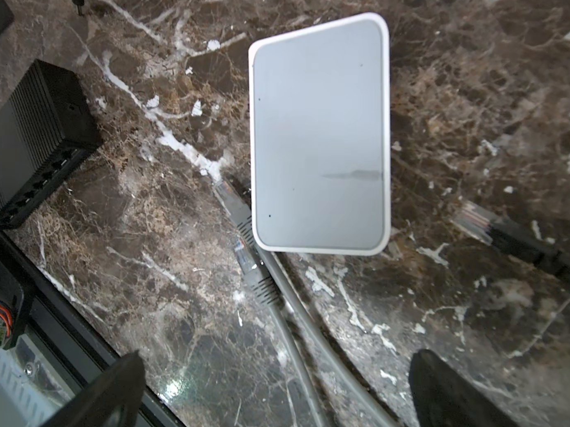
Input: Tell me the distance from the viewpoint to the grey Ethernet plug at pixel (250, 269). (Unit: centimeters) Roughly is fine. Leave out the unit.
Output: 17
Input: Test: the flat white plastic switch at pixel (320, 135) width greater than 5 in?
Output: no
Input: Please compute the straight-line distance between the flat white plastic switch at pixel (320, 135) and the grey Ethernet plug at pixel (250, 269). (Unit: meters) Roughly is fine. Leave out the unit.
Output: 0.08
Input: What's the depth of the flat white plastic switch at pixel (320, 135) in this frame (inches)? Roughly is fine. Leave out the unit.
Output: 5
